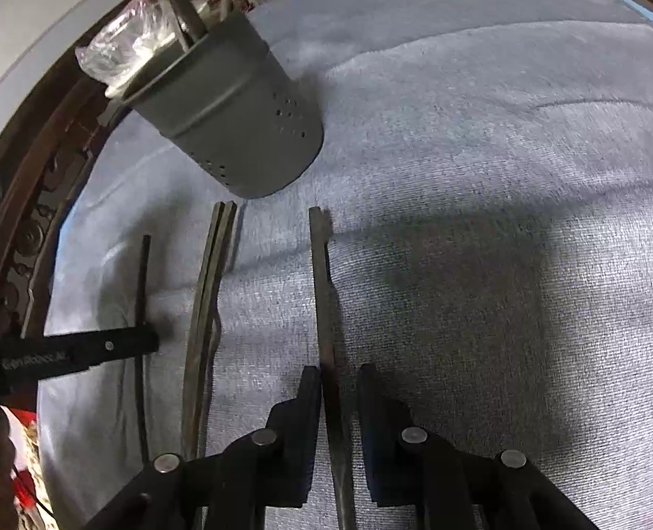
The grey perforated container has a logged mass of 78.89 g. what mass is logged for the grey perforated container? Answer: The logged mass of the container is 78.89 g.
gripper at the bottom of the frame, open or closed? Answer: Open.
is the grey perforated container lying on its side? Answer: No, it's upright.
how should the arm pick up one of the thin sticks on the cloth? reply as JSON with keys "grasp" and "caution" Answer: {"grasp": "close the jaws across its narrow width, near the middle", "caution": "approach slowly so the fingertips don't snag the cloth"}
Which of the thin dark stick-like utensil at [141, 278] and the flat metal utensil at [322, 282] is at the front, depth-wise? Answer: the flat metal utensil
